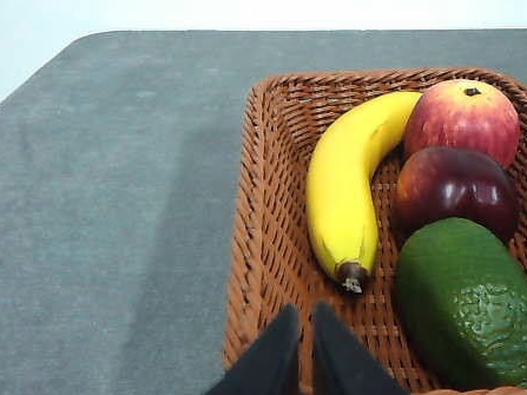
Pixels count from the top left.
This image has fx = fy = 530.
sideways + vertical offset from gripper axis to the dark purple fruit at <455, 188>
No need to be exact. In gripper coordinates, pointing the fingers straight at the dark purple fruit at <455, 188> calls for a shift of 7 cm to the right and 2 cm down.
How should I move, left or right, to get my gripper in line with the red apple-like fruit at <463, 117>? Right, no doubt.
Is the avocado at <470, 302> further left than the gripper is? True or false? false
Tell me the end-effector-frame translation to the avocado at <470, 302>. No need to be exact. Measured from the fingertips in the gripper frame, the avocado at <470, 302> lies 6 cm to the right, 5 cm down and 8 cm forward.
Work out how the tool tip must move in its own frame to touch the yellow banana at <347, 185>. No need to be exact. Using the gripper's own axes, the move from the fingertips to the yellow banana at <347, 185> is 2 cm to the right, 3 cm down and 17 cm forward.
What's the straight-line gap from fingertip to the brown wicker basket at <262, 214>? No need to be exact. Around 14 cm to the brown wicker basket at <262, 214>.
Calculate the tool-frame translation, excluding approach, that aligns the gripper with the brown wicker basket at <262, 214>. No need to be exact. The alignment correction needed for the brown wicker basket at <262, 214> in the gripper's own frame is 2 cm to the left and 3 cm down.
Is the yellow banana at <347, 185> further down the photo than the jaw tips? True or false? False.
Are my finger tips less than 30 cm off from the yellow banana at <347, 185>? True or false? true
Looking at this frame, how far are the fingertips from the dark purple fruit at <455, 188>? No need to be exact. Something like 17 cm.
